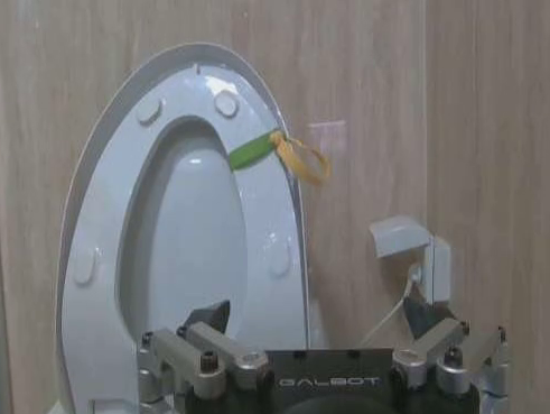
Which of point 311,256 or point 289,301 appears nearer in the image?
point 289,301

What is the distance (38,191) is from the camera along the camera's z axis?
0.926m

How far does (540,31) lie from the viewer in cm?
42.9

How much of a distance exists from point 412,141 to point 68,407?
0.787 m

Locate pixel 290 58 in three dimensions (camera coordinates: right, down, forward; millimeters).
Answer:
(40, -267, 864)

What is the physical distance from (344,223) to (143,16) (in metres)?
0.613

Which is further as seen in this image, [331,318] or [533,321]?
[331,318]

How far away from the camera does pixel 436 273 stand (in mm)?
697

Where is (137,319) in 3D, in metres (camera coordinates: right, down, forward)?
(-0.219, 0.134, 0.599)

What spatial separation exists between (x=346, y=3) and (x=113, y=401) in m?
0.774

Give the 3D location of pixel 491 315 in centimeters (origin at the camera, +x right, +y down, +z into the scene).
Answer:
(35.2, 13.3, 55.7)

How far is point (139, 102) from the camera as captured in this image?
0.613 m

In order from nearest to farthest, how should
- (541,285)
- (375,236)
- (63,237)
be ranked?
(541,285) → (63,237) → (375,236)

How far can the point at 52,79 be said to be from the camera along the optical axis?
91.6cm

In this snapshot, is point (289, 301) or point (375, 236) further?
point (375, 236)

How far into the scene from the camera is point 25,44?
3.022ft

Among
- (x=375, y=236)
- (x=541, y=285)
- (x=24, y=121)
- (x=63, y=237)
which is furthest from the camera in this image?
(x=24, y=121)

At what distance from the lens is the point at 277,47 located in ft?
2.840

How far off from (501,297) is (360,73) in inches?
19.50

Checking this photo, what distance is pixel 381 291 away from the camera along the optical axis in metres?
0.858

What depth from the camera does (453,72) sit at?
2.257 feet

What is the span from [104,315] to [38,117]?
0.565 metres

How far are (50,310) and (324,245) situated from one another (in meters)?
0.681
